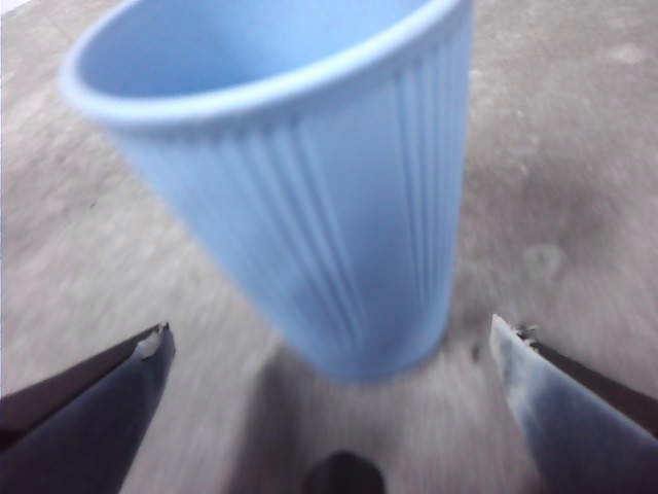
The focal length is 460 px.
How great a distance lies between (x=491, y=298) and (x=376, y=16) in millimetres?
96

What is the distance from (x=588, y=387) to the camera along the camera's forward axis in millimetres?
96

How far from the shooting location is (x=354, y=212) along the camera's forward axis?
82 millimetres

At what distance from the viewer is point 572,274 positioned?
0.16 m

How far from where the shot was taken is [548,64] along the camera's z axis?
247 mm

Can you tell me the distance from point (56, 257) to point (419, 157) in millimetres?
215

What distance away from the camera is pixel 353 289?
101 mm

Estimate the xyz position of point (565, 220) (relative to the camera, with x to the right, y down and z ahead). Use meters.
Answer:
(0.085, -0.009, 0.173)

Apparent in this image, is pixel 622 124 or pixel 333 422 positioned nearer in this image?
pixel 333 422

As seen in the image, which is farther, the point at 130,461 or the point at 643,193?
the point at 643,193

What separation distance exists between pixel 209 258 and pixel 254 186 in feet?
0.45

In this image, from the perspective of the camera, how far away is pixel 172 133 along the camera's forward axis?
69 mm

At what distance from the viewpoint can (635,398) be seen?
92 mm

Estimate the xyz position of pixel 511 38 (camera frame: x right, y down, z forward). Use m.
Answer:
(0.102, -0.122, 0.274)

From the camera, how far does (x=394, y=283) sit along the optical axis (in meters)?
0.10

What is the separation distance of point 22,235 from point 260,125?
0.794ft

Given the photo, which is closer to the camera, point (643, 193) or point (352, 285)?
point (352, 285)

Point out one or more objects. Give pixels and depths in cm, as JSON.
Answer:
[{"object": "cup", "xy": [309, 197], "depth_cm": 7.8}]
